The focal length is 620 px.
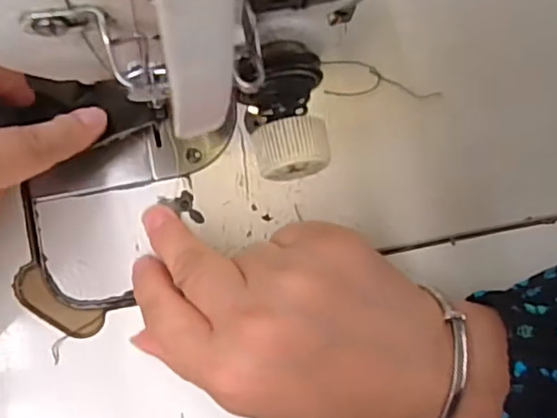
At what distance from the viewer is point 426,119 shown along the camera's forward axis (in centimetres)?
30.9

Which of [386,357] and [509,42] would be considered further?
[509,42]

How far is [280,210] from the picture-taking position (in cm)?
29.1

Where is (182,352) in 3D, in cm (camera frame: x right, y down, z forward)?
(-3.5, 5.3, 22.2)

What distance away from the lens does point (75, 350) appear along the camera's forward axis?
10.61 inches

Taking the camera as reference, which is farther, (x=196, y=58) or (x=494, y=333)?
(x=494, y=333)

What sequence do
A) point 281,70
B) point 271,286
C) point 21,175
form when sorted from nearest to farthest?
point 281,70
point 271,286
point 21,175

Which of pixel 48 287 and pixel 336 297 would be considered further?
pixel 48 287

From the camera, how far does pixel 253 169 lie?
0.963 ft

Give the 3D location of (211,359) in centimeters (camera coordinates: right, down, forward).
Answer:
(-2.4, 5.3, 21.2)

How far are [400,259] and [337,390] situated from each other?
0.321 feet

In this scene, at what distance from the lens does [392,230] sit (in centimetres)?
29.6

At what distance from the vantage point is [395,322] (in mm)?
224

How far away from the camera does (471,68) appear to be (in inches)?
12.72

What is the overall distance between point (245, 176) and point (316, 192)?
0.035 metres

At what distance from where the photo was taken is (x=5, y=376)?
0.264 meters

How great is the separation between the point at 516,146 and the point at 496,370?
0.139 metres

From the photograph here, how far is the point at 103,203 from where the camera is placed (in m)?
0.286

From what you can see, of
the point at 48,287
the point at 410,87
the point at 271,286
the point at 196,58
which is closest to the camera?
the point at 196,58

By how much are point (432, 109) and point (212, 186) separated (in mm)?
115

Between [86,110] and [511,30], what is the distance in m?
0.213

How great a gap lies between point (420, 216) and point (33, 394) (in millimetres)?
195

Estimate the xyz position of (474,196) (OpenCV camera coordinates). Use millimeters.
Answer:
(95, -5, 304)
